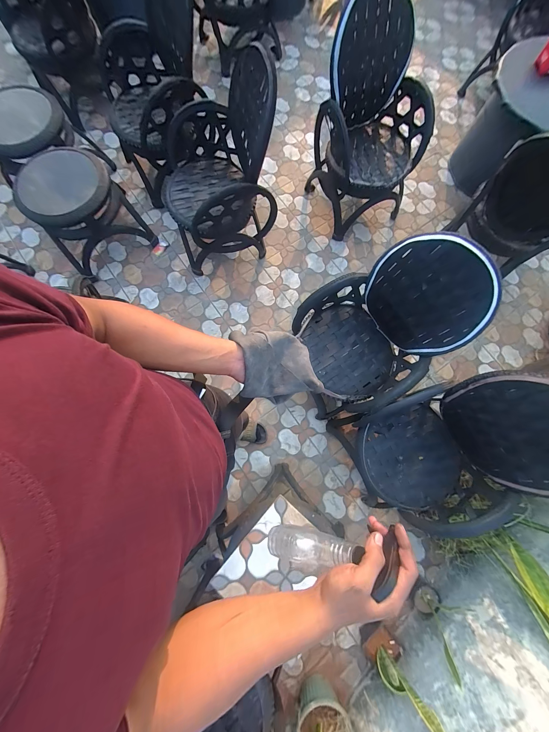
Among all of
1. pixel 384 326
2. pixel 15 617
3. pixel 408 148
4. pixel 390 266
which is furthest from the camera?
pixel 408 148

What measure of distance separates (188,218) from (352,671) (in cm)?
230.9

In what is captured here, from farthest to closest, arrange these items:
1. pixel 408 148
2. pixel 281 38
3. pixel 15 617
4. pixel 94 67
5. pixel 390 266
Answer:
pixel 281 38 → pixel 94 67 → pixel 408 148 → pixel 390 266 → pixel 15 617

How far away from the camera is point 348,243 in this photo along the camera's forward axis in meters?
1.552

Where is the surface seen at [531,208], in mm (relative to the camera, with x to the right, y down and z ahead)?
(1173, -718, 1109)

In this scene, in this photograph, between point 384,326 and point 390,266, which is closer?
point 390,266

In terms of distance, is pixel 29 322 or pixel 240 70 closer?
pixel 29 322

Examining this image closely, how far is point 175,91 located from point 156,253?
0.782 meters

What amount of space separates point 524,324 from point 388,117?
1.443 m

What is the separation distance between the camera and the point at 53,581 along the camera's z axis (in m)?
0.133

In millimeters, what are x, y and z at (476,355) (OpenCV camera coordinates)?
(1215, -63, 1459)

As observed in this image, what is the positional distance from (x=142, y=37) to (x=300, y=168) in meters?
1.112

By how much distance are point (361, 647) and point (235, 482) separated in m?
0.903

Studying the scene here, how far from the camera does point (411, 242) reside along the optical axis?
0.828m

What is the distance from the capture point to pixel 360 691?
1.071 m

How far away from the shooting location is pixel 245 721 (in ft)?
2.734

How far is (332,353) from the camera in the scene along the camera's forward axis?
1.109 meters

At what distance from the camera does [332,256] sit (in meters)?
1.543

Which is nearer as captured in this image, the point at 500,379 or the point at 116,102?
the point at 500,379

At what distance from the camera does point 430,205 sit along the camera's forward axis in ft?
5.337

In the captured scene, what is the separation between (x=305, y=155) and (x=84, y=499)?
84.57 inches

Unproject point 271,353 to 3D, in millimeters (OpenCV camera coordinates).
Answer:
(-6, -24, 487)

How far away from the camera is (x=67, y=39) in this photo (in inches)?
62.44
